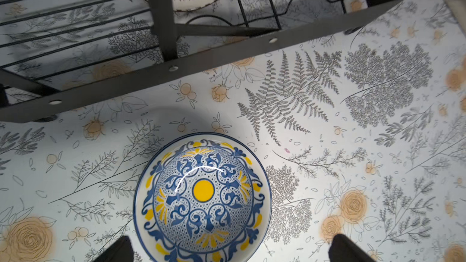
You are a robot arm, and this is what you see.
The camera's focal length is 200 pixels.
**Under 20 centimeters from my fingertips to the blue-yellow patterned bowl near (x=203, y=191)? Answer yes or no.**
yes

